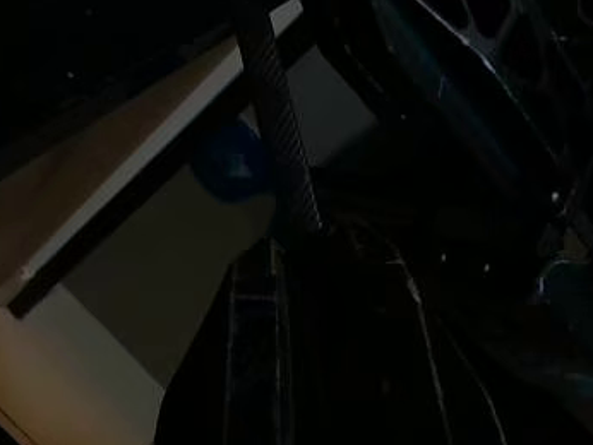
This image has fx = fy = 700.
Could you estimate how far the point at x=149, y=195 is from the camera, in cm? Round it. Format: JSON
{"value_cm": 96}

In this picture, how far from the camera is the point at x=566, y=387, in cm? Round it. Format: JSON
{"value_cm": 15}

Please give distance of the point at x=566, y=387 from the point at x=530, y=358. (Unit: cm) Round it. Format: JSON
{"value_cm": 1}

For this image, is the point at x=530, y=358 less than 7.9 cm away from the camera? Format: JSON
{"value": false}

What's the length of the vector from the point at x=242, y=385 to the point at x=547, y=276, in cm? Round it. Format: JSON
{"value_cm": 8}

Is it the point at x=580, y=394 or the point at x=242, y=385 that's closer to the camera? Format: JSON
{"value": "point at x=242, y=385"}

In terms of distance from the camera, does the point at x=547, y=276 exceed the point at x=429, y=67? Format: JSON
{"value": true}

